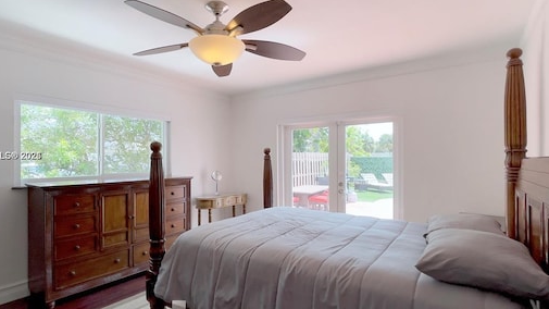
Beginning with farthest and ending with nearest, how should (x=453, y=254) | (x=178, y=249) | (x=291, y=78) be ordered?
(x=291, y=78), (x=178, y=249), (x=453, y=254)

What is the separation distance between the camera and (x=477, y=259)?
1.29 m

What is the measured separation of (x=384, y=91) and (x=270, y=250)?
2884 millimetres

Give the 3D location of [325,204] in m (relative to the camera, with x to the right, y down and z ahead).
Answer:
(0.74, 0.74, 4.44)

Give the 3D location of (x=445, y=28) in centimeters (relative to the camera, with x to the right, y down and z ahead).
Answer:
(150, -111, 274)

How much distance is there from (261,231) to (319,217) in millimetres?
771

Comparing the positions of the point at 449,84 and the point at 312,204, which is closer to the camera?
the point at 449,84

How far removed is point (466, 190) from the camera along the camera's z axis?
341 cm

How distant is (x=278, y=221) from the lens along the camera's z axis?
8.23ft

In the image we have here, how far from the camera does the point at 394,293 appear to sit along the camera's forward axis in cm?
133

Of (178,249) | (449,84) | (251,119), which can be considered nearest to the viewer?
(178,249)

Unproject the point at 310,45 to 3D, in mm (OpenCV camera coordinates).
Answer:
(345, -1090, 2974)

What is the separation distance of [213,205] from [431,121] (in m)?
3.05

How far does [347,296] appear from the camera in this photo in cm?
140

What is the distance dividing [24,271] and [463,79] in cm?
500

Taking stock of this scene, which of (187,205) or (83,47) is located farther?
(187,205)

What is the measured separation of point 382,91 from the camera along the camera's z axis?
3.87 m

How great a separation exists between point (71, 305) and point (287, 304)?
7.62 feet

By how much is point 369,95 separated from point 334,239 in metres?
2.50

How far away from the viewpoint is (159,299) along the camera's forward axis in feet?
6.93

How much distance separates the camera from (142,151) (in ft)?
12.7

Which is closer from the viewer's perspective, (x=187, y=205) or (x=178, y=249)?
(x=178, y=249)

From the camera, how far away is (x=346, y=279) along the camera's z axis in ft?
4.74
